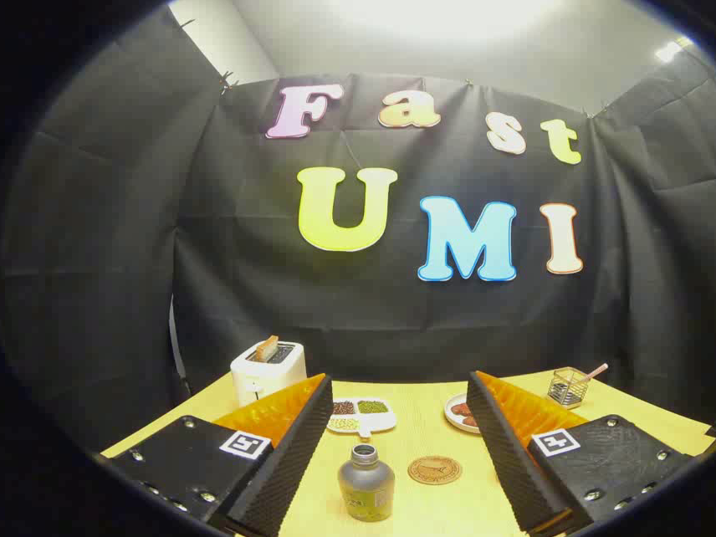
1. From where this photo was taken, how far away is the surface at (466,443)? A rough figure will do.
The surface at (466,443) sits 15 inches from the camera.
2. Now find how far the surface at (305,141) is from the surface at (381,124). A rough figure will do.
From the surface at (381,124) to the surface at (305,141) it is 10 inches.
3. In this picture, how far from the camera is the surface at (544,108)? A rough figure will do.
The scene depth at the surface at (544,108) is 31 inches.
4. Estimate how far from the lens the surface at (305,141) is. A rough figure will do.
Looking through the camera, the surface at (305,141) is about 32 inches away.
